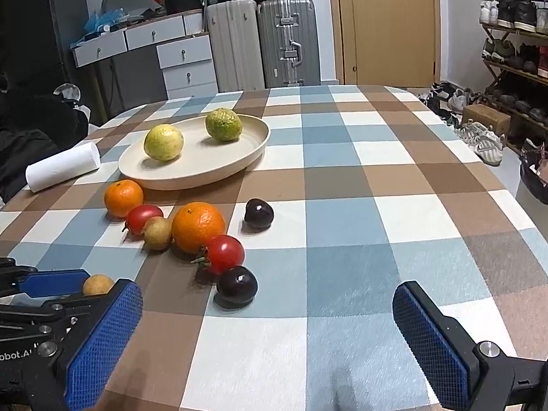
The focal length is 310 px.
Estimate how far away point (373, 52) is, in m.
2.112
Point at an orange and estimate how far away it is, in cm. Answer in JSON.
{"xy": [197, 223], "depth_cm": 21.7}
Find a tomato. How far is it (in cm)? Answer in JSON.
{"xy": [142, 213], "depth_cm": 25.2}
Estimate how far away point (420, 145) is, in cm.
35.5
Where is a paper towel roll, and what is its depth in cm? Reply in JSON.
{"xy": [79, 160], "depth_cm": 38.4}
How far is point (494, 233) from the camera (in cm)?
20.6
